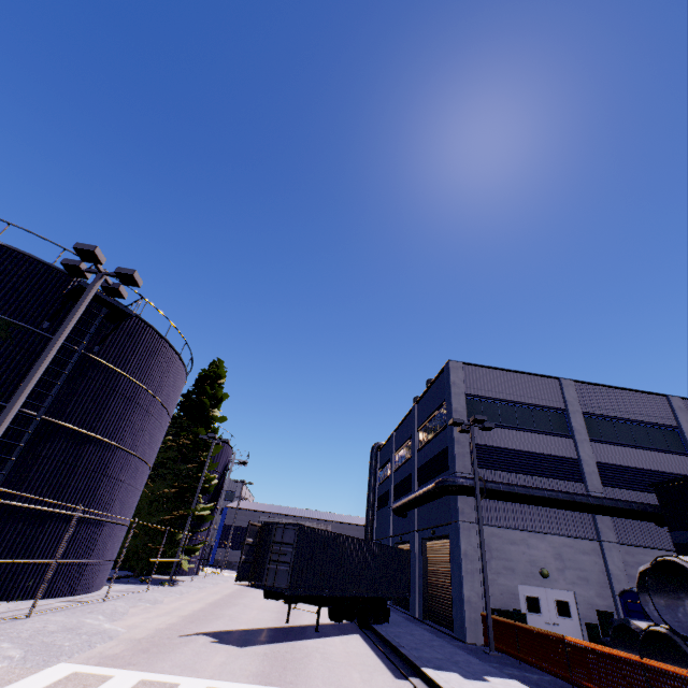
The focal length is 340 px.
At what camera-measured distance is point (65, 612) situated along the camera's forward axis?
1181 cm

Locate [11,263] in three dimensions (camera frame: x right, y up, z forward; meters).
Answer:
(-14.02, 3.38, 14.50)

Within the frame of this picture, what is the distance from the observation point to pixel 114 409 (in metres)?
16.6

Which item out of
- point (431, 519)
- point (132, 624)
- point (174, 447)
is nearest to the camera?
point (132, 624)

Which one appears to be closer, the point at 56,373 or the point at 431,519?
the point at 56,373

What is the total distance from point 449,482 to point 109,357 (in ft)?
60.5

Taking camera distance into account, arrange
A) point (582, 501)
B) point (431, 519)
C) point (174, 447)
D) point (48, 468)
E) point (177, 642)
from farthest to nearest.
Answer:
point (174, 447), point (431, 519), point (582, 501), point (48, 468), point (177, 642)

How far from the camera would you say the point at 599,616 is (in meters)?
17.0

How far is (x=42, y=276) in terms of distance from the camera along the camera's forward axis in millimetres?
15070

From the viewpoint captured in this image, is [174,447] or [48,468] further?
[174,447]

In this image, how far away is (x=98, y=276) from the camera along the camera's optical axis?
11680 millimetres

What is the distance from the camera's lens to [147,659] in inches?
341

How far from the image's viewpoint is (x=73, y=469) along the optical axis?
14633 millimetres

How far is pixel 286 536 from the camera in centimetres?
1410

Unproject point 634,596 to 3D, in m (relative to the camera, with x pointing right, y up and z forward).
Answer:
(12.16, -10.54, 14.38)

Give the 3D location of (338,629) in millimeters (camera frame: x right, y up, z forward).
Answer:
(-275, -13288, 16016)

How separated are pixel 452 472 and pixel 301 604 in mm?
13816

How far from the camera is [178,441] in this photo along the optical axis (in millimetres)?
27172

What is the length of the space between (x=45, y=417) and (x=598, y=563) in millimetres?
27488

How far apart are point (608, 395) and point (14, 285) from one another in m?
34.3

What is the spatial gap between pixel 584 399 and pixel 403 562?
1629cm

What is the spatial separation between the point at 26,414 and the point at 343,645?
49.0 ft

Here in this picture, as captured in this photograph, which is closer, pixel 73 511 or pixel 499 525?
pixel 73 511
